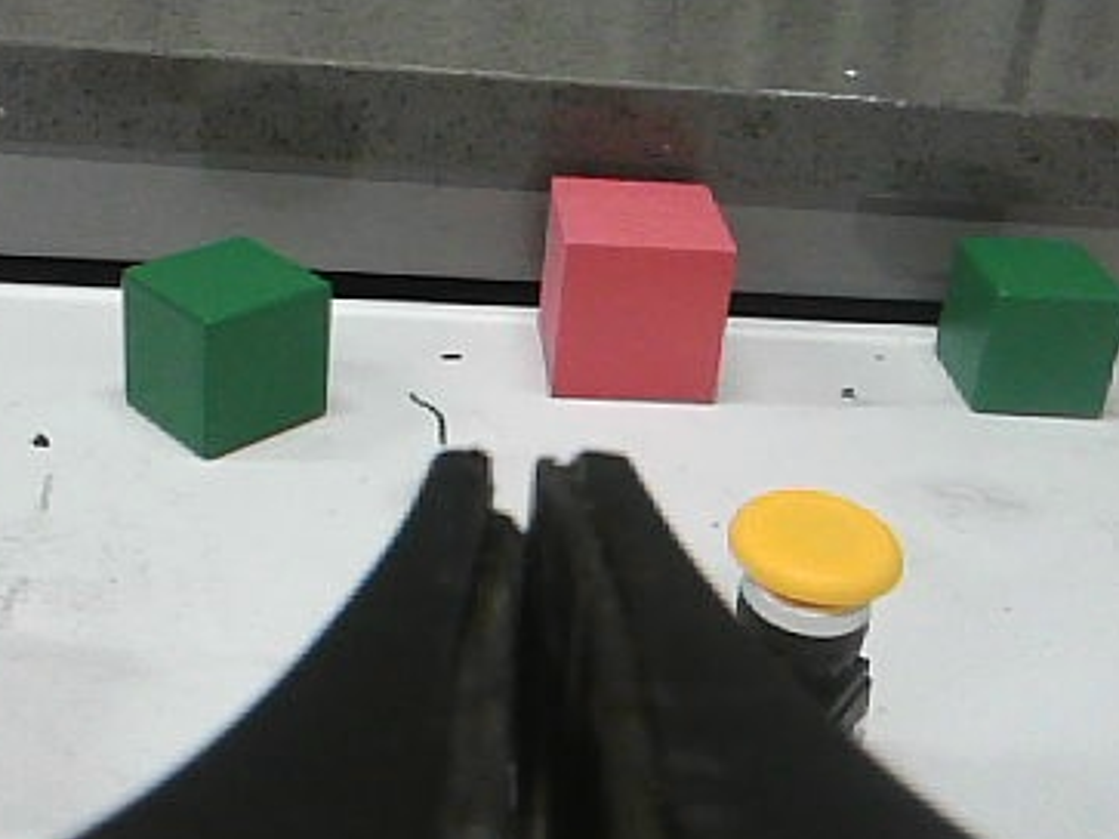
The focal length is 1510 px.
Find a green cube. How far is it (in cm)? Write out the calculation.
Location: (220, 319)
Opposite edges: (226, 242), (226, 451)
Size in pixels = 451 - 242 = 209 px
True size ≈ 7.0 cm
Depth = focal length · true size / size in pixels = 1510 · 7.0 / 209 = 50.6 cm
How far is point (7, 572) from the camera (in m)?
0.417
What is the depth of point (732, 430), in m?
0.523
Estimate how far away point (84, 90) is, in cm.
55.2
